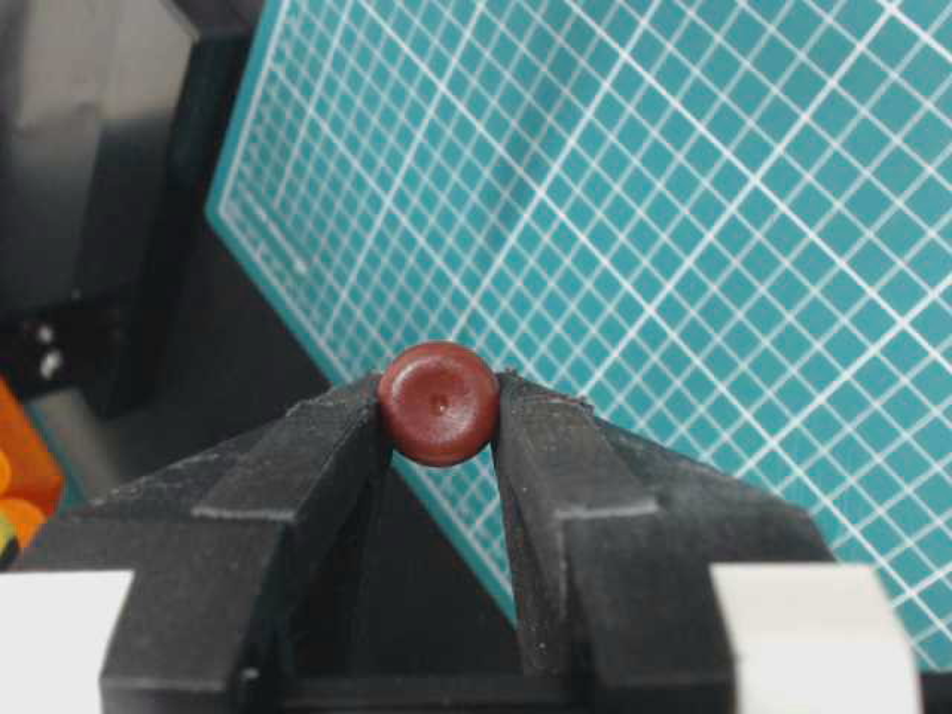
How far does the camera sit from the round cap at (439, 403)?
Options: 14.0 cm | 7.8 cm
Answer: 14.0 cm
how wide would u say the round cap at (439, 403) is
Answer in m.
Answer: 0.018 m
